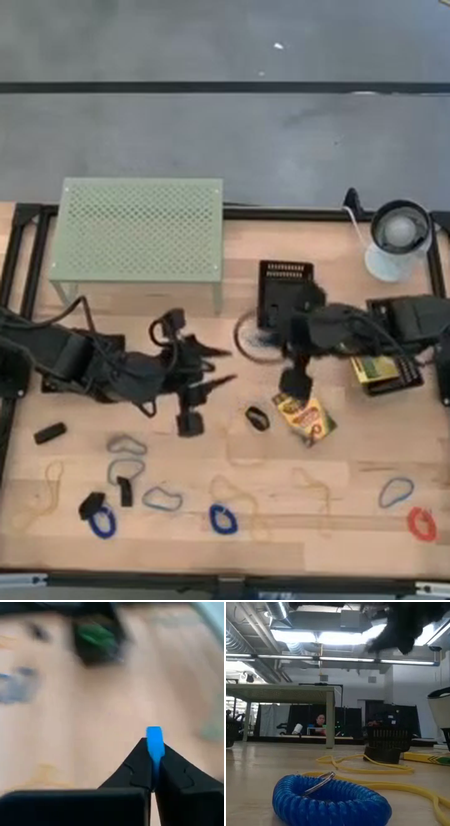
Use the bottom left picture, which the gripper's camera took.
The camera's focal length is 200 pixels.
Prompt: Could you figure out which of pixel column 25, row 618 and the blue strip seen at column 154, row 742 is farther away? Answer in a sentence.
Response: Depth comparison of pixel column 25, row 618 and the blue strip seen at column 154, row 742: the farther is pixel column 25, row 618.

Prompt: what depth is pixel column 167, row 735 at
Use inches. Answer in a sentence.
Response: The z-distance from the camera to pixel column 167, row 735 is 12.5 in.

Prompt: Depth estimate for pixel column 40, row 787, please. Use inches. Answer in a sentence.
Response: From the lens, pixel column 40, row 787 is about 11.2 in away.

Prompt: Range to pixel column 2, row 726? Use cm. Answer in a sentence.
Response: The camera is separated from pixel column 2, row 726 by 34.2 cm.

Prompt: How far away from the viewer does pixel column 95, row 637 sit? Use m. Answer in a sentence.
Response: Pixel column 95, row 637 sits 0.440 m from the camera.

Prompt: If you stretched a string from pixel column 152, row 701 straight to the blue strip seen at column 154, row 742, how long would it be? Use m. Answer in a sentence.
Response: The Euclidean distance from pixel column 152, row 701 to the blue strip seen at column 154, row 742 measures 0.271 m.

